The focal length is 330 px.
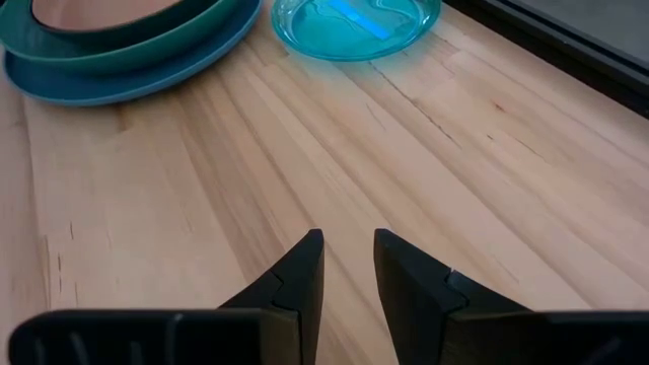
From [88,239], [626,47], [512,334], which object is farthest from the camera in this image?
[626,47]

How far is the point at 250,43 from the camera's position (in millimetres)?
315

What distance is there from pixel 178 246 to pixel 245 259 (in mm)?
46

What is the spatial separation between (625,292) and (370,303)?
0.132m

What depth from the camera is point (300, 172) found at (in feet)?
0.749

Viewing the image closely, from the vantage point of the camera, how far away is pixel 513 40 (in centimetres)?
27.5

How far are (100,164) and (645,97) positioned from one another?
1.296ft

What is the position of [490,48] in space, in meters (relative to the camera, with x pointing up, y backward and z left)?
(0.116, -0.275, -0.142)

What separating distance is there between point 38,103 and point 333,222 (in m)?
0.303

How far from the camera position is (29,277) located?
0.208 metres

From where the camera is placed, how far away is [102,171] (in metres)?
0.249

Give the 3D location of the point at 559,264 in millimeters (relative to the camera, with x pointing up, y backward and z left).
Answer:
(-44, -179, -131)

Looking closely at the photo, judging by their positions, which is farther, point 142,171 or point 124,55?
point 124,55

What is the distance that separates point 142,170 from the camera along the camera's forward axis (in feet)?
0.803

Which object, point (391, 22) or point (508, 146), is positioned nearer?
point (508, 146)

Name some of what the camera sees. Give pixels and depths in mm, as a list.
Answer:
- cyan plate (354, 20): 313 mm

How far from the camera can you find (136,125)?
10.70 inches

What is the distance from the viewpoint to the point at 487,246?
18.8 centimetres
